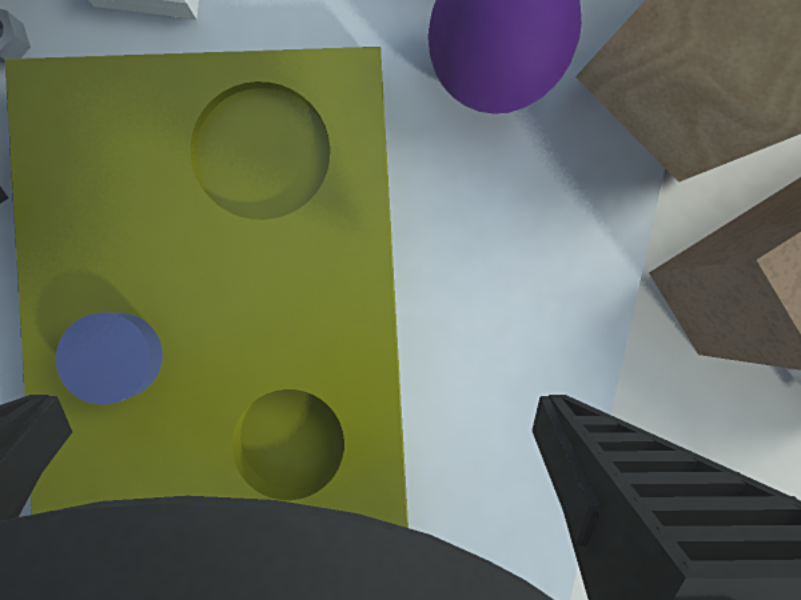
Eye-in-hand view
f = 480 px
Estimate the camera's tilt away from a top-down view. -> About 4 deg
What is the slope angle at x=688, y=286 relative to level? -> About 90 deg
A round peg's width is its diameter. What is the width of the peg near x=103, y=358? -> About 0.9 inches
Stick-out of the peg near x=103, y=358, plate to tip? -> About 0.3 inches
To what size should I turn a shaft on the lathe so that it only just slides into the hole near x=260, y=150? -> About 1.5 inches
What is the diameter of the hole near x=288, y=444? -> About 1.2 inches
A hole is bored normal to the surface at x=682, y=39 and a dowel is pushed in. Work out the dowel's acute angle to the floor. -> About 0 deg
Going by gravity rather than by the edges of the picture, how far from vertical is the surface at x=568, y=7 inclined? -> About 53 deg
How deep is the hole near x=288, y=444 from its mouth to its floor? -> About 0.3 inches
